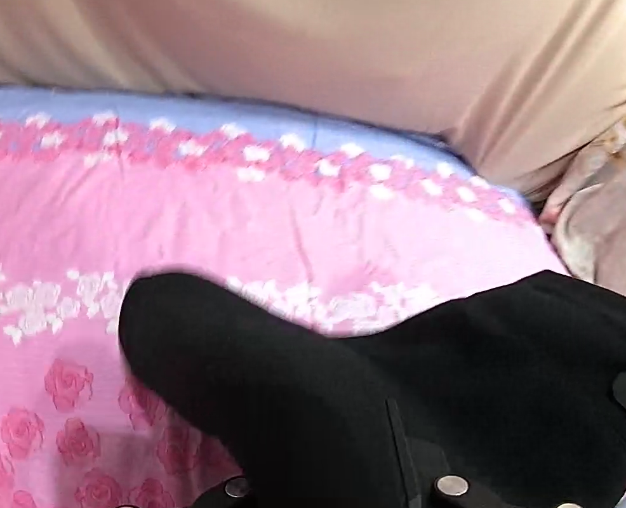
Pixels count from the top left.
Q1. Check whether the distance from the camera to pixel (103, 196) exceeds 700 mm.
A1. no

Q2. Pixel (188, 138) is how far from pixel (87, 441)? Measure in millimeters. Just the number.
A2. 403

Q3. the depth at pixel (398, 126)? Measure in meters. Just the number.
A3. 0.669

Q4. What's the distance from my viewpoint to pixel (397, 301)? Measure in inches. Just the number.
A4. 15.2

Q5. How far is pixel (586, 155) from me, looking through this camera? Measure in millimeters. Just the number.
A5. 635

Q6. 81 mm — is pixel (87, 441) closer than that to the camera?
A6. no

